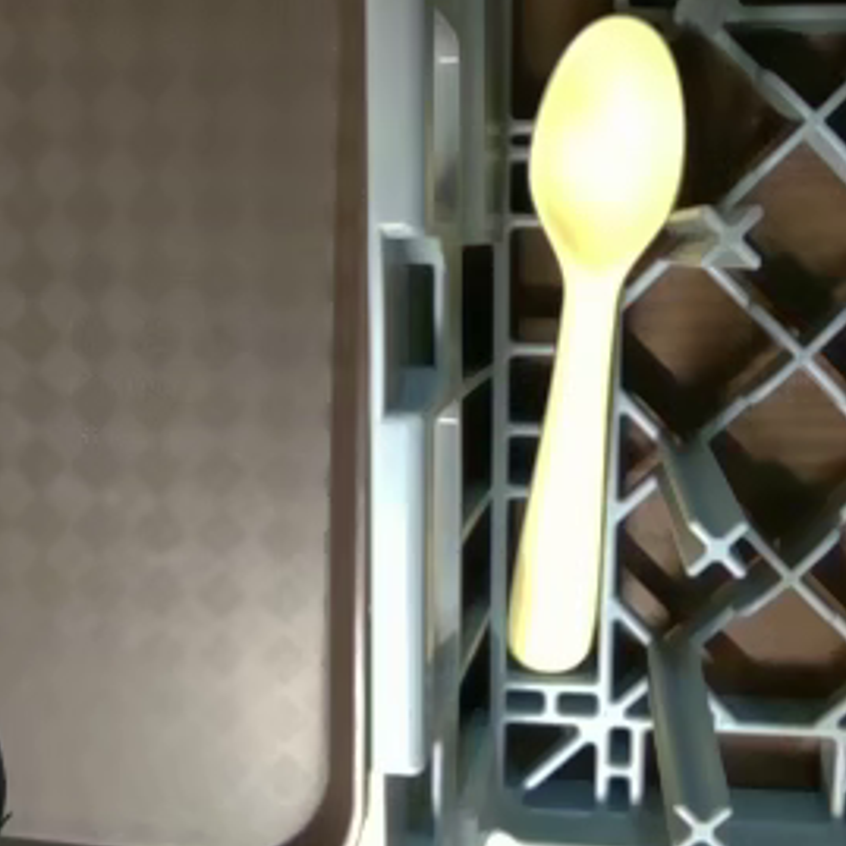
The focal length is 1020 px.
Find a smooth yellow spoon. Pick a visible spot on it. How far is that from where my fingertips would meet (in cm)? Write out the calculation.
Where the fingertips would meet: at (463, 786), depth ≈ 9.5 cm
Smooth yellow spoon: at (611, 111), depth ≈ 21.2 cm
Ahead = object depth − fingertip depth = 21.2 − 9.5 = 11.7 cm
Right of the fingertips ≈ 3.0 cm
Down from the fingertips ≈ -9.7 cm
Straight-line distance = √(ahead² + right² + down²) = √(11.7² + 3.0² + (-9.7)²) = 15.5 cm
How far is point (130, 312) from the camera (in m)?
0.275
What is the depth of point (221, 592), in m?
0.284
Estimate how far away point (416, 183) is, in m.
0.164
